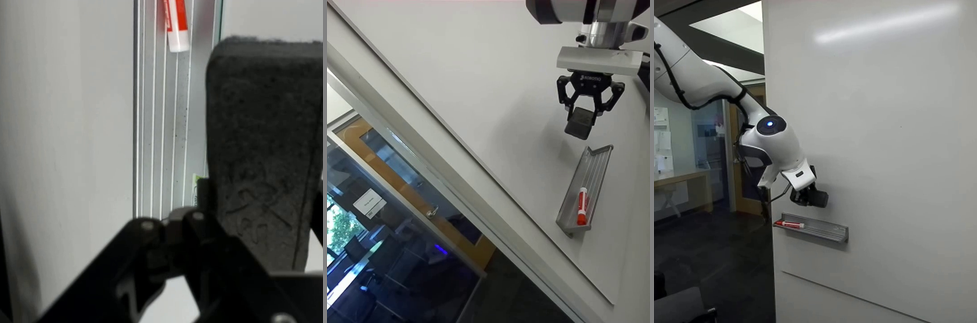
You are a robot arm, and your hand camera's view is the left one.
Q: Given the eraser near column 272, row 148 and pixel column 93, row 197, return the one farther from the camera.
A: pixel column 93, row 197
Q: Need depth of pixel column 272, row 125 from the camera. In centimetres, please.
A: 12.2 cm
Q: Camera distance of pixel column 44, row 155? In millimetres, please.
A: 720 mm
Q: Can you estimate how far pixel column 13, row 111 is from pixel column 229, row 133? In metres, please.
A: 0.844 m
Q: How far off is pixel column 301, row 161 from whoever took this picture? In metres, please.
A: 0.127 m
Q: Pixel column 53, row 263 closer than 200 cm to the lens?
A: yes
